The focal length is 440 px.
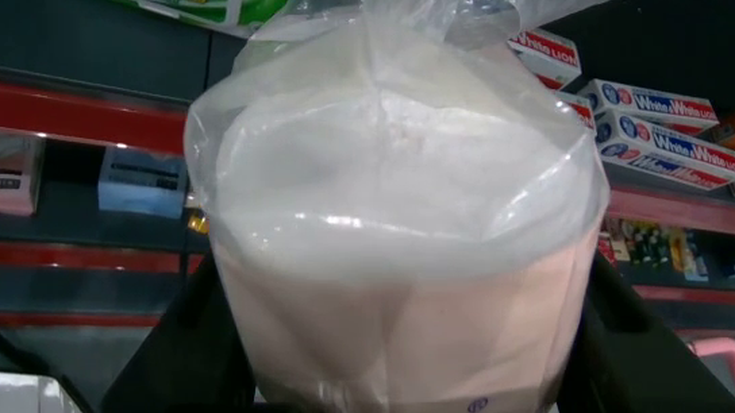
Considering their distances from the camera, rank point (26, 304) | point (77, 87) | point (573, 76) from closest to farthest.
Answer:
point (77, 87) → point (573, 76) → point (26, 304)

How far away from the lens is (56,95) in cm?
30.7

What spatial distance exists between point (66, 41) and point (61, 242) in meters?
0.424

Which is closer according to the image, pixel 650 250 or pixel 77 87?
pixel 77 87

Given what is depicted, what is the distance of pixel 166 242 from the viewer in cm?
68.5

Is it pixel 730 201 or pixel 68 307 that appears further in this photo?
pixel 68 307

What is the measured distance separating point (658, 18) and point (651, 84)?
0.366 ft

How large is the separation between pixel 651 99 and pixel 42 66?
23.09 inches

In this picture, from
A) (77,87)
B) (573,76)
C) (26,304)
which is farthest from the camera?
(26,304)

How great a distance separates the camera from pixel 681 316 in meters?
1.218

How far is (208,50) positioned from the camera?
0.362 metres

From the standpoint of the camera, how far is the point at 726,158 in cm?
52.9

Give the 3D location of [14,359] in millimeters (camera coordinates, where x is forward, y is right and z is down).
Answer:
(912, -744, 323)

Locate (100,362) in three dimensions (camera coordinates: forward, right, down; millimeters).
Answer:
(998, -613, 358)

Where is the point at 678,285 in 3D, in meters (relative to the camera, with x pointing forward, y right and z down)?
(1.100, 0.757, 0.193)

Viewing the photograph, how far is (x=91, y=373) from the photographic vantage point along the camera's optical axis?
0.988 metres

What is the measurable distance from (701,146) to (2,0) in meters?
0.673

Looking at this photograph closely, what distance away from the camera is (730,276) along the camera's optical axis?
1167 mm

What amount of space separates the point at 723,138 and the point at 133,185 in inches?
31.90

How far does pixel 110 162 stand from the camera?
648 millimetres

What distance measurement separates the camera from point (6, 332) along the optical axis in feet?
3.163

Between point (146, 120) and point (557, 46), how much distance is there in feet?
1.272

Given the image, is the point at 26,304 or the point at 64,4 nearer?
the point at 64,4
